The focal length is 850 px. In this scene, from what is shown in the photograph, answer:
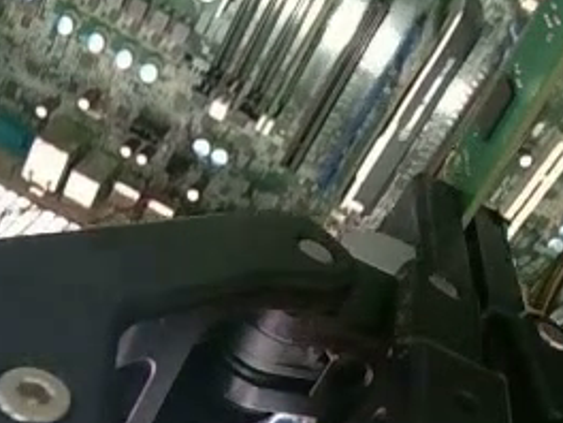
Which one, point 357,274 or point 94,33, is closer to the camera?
point 357,274

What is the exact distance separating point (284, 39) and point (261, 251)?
283 mm

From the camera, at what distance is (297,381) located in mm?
112

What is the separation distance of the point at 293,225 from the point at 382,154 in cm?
28.4

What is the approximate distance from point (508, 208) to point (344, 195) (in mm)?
79

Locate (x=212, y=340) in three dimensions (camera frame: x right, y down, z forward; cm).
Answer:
(-0.9, 1.7, 11.1)

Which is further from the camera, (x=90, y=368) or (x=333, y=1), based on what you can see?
(x=333, y=1)

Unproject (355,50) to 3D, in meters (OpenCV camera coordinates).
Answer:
(0.033, -0.070, 0.377)

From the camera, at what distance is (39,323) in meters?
0.081

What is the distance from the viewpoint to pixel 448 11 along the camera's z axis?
360mm

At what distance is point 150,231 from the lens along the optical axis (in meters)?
0.102

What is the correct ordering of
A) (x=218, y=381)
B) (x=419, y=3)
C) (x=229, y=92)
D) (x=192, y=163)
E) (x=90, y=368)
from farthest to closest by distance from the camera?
(x=192, y=163) → (x=229, y=92) → (x=419, y=3) → (x=218, y=381) → (x=90, y=368)

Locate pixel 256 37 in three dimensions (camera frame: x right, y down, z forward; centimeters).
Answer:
(-1.0, -7.6, 38.5)

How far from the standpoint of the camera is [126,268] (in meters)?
0.094

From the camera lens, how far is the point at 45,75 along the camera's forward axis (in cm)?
41.8

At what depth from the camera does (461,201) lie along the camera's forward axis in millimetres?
157

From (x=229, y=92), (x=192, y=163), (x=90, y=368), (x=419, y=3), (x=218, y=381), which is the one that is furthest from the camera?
(x=192, y=163)

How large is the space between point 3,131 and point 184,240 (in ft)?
1.142

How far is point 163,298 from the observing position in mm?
92

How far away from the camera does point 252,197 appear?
1.391ft

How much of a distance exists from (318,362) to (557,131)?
0.294m

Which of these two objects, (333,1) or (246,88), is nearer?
(333,1)

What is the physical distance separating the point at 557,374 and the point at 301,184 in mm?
304
